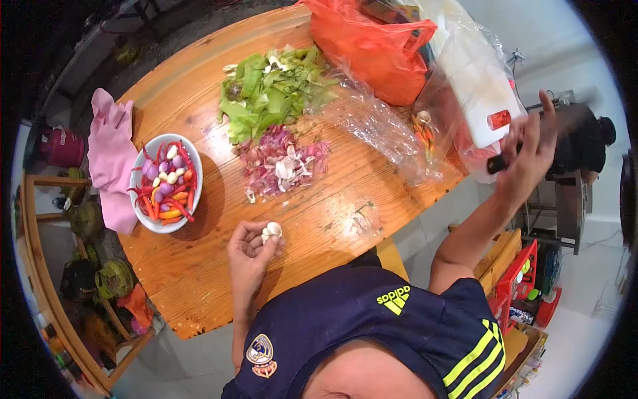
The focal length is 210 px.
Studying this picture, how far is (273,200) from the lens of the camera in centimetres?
33.4

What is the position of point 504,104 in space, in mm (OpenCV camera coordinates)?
(405, -215, 279)

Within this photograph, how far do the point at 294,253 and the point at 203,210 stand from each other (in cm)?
17.6

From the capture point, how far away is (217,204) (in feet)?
1.030

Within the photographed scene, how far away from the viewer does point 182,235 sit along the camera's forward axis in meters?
0.299

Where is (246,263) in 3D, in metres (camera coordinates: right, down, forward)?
(-0.111, 0.090, 0.268)

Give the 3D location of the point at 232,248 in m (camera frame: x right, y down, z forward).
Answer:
(-0.131, 0.069, 0.270)

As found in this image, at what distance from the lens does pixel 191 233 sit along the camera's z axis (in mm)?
304

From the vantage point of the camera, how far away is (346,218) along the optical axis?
14.19 inches

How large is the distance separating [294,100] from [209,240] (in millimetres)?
277

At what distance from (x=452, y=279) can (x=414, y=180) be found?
206mm

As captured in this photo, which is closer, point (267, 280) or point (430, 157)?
point (267, 280)

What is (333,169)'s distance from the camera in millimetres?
355

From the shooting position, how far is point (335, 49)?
296 millimetres

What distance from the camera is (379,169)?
14.62 inches

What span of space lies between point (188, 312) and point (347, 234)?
357 mm

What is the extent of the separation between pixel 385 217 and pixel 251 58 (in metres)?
0.387

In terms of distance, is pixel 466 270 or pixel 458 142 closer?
pixel 466 270

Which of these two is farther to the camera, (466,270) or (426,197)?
(426,197)

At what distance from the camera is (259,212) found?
33.0 cm

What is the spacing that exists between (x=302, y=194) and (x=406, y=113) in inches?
10.92
